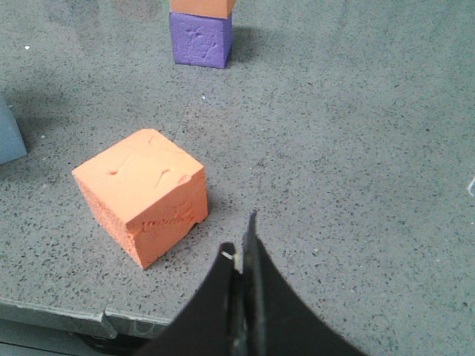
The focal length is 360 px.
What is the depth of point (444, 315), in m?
0.24
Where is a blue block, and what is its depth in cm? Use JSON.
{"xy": [12, 146], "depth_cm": 31.7}
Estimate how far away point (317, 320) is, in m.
0.07
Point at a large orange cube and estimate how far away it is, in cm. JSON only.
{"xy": [142, 187], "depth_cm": 23.0}
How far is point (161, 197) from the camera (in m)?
0.23
